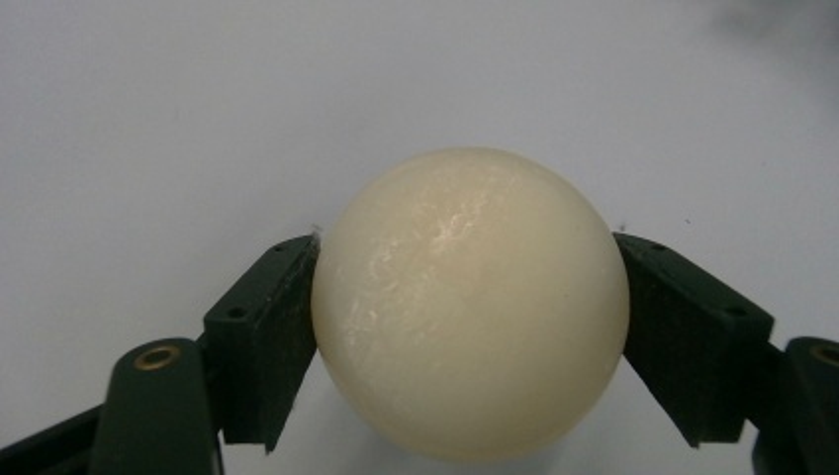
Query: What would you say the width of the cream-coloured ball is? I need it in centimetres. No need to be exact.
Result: Around 6cm
